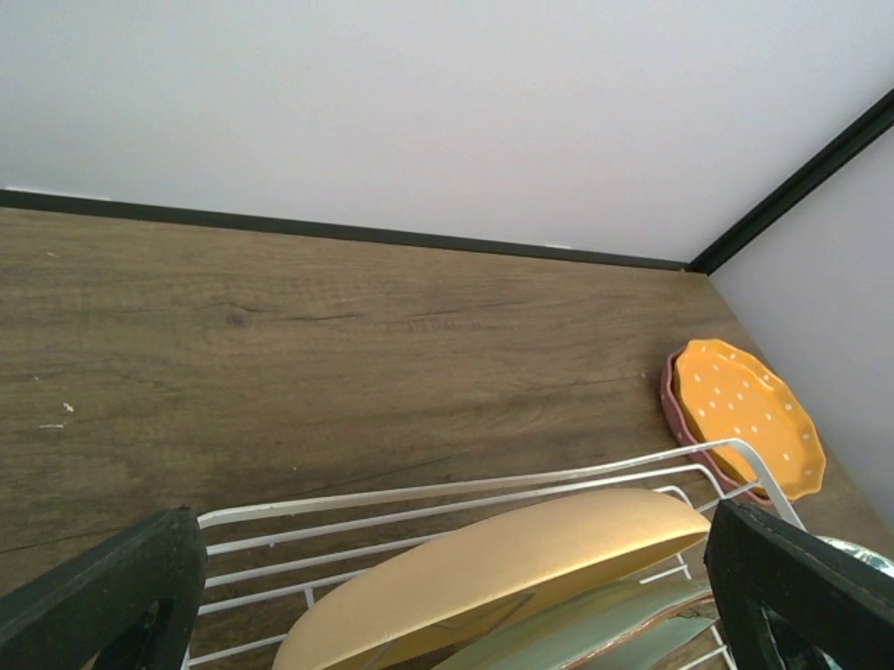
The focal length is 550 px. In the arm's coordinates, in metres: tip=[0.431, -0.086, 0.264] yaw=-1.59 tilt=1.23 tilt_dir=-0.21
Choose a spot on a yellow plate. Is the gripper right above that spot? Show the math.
Yellow plate: pixel (513, 564)
Where the gripper would land: below the picture
Error right in the picture ≈ 0.051 m
Error up in the picture ≈ 0.023 m
Picture right, in the arm's axes = (cos(yaw), sin(yaw)) = (cos(-1.59), sin(-1.59)) = (-0.019, -1.000)
Picture up, in the arm's axes = (-sin(yaw), cos(yaw)) = (1.000, -0.019)
Move = error right · picture right + error up · picture up = 0.051 · (-0.019, -1.000) + 0.023 · (1.000, -0.019) = (0.022, -0.051) m
New position = tip + move = (0.431, -0.086) + (0.022, -0.051) = (0.453, -0.137) m
Distance to move = √(0.022² + (-0.051)²) = 0.056 m
Lined up (within 0.02 m)? 0.056 ≥ 0.02, so no
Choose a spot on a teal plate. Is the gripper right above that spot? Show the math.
Teal plate: pixel (625, 624)
Where the gripper would land: below the picture
Error right in the picture ≈ 0.084 m
Error up in the picture ≈ 0.008 m
Picture right, in the arm's axes = (cos(yaw), sin(yaw)) = (cos(-1.59), sin(-1.59)) = (-0.019, -1.000)
Picture up, in the arm's axes = (-sin(yaw), cos(yaw)) = (1.000, -0.019)
Move = error right · picture right + error up · picture up = 0.084 · (-0.019, -1.000) + 0.008 · (1.000, -0.019) = (0.006, -0.084) m
New position = tip + move = (0.431, -0.086) + (0.006, -0.084) = (0.437, -0.170) m
Distance to move = √(0.006² + (-0.084)²) = 0.084 m
Lined up (within 0.02 m)? 0.084 ≥ 0.02, so no
